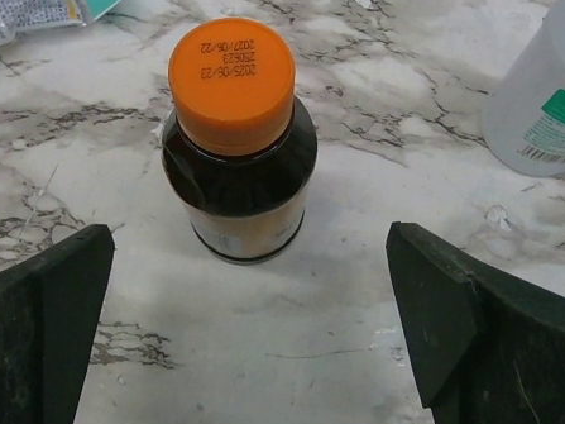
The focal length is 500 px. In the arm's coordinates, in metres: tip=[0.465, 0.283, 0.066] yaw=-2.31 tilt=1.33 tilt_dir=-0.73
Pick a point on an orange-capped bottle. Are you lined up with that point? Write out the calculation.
Orange-capped bottle: at (239, 137)
Spot straight below the gripper: (248, 232)
Gap right in the picture ≈ 0.000 m
Gap up in the picture ≈ 0.007 m
Picture right, in the arm's axes = (cos(yaw), sin(yaw)) = (cos(-2.31), sin(-2.31)) = (-0.674, -0.739)
Picture up, in the arm's axes = (-sin(yaw), cos(yaw)) = (0.739, -0.674)
Move = gap right · picture right + gap up · picture up = 0.000 · (-0.674, -0.739) + 0.007 · (0.739, -0.674) = (0.005, -0.005) m
New position = tip + move = (0.465, 0.283) + (0.005, -0.005) = (0.470, 0.278) m
Distance to move = √(0.005² + (-0.005)²) = 0.007 m
Lined up (within 0.02 m)? 0.007 < 0.02, so yes
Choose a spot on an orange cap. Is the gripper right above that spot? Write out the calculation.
Orange cap: at (231, 68)
Spot straight below the gripper: (248, 232)
Gap right in the picture ≈ -0.001 m
Gap up in the picture ≈ 0.021 m
Picture right, in the arm's axes = (cos(yaw), sin(yaw)) = (cos(-2.31), sin(-2.31)) = (-0.674, -0.739)
Picture up, in the arm's axes = (-sin(yaw), cos(yaw)) = (0.739, -0.674)
Move = gap right · picture right + gap up · picture up = -0.001 · (-0.674, -0.739) + 0.021 · (0.739, -0.674) = (0.016, -0.013) m
New position = tip + move = (0.465, 0.283) + (0.016, -0.013) = (0.481, 0.270) m
Distance to move = √(0.016² + (-0.013)²) = 0.021 m
Lined up (within 0.02 m)? 0.021 ≥ 0.02, so no
